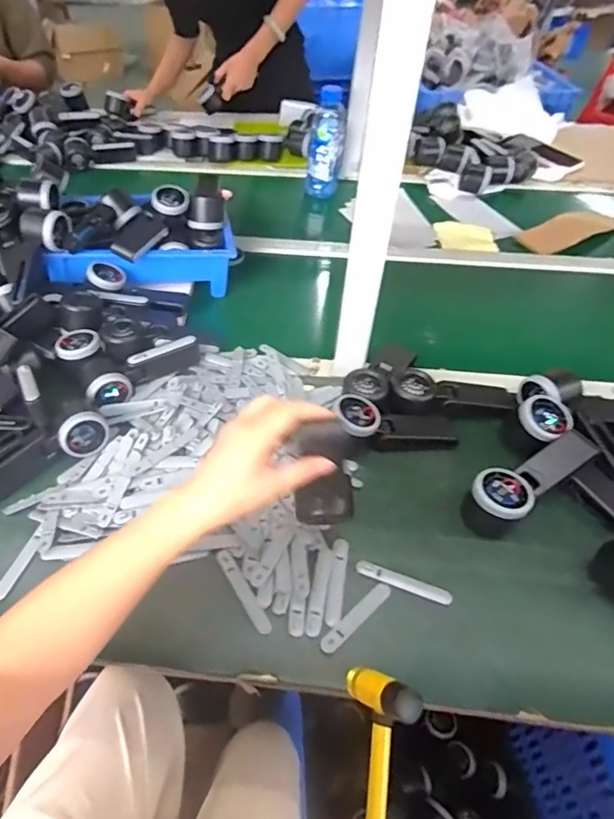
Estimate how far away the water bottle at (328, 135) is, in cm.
109.4
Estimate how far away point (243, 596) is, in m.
0.521
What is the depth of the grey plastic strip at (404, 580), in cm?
52.8
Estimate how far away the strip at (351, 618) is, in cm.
50.6
